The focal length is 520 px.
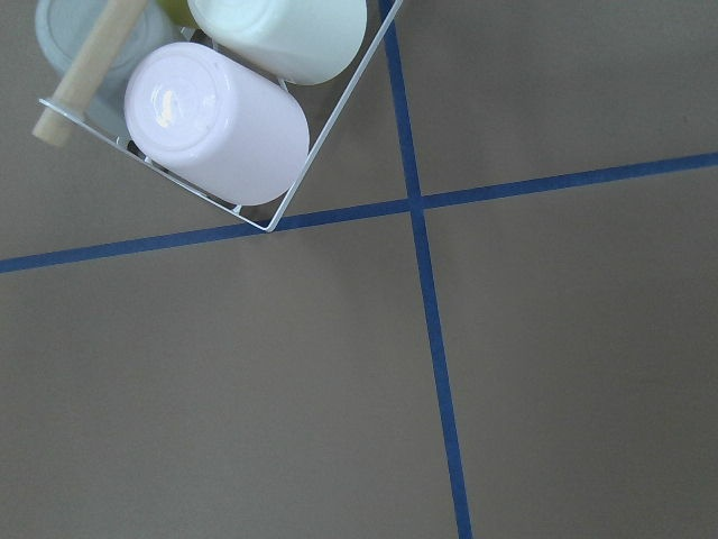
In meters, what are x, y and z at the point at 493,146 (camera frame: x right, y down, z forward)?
(0.099, -0.094, 0.388)

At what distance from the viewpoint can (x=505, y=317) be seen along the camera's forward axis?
38.2 centimetres

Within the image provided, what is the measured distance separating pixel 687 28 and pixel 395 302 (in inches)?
11.69

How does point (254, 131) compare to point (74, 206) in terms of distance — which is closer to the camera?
point (254, 131)

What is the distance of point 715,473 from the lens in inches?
14.56

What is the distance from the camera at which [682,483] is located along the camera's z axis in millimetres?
371

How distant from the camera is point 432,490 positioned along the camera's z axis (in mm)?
380

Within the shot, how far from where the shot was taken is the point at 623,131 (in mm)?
384

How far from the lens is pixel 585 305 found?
379 mm

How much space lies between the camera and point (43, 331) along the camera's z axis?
400 millimetres

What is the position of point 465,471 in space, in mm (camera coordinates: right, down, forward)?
(77, 144, 379)

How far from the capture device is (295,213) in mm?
394

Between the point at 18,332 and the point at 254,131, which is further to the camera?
the point at 18,332

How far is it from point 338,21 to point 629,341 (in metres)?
0.29

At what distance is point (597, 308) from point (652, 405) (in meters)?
0.08

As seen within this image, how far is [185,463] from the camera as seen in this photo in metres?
0.39

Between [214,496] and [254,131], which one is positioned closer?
[254,131]

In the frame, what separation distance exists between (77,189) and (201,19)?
8.54 inches

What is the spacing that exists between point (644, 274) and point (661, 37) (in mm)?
177

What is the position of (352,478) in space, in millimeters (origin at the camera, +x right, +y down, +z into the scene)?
(-5, 151, 383)

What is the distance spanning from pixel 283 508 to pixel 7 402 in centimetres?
22.7
